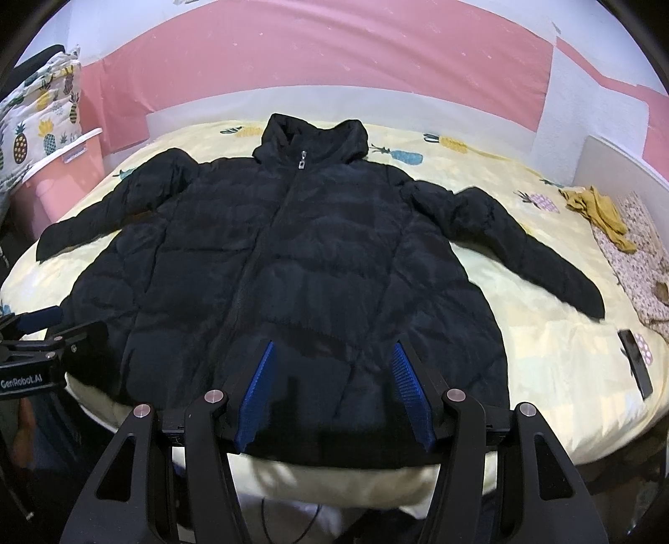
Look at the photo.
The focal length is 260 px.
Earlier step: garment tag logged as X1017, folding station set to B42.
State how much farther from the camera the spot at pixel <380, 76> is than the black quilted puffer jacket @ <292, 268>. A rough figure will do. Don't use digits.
forty-four centimetres
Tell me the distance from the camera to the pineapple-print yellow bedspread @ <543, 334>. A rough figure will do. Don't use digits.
twenty-four centimetres
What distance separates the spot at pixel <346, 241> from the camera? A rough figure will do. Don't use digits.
twenty-nine centimetres
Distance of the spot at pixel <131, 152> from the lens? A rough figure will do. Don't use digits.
ninety-one centimetres
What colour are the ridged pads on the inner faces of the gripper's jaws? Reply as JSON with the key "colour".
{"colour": "blue"}
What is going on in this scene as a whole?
A garment is laid out flat on a bed with its sleeves spread to either side, and gripper jaws reach in from the bottom edge. Another piece of robotic equipment shows at the left. The bed stands against a painted wall, with a few belongings around its edges.
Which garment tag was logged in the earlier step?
X1017
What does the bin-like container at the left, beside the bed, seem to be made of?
It seems to be made of plastic.
